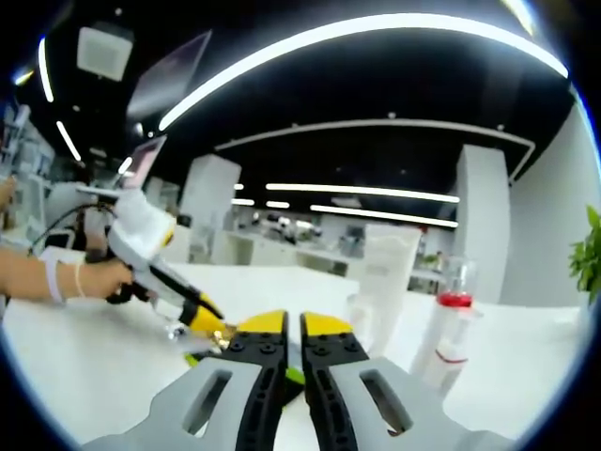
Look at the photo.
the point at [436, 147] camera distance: 8.0 feet
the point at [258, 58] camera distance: 4.7 feet
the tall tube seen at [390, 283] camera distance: 0.6 feet
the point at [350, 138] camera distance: 10.1 feet
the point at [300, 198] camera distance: 15.6 feet
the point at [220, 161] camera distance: 14.5 feet
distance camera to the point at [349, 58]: 5.1 feet
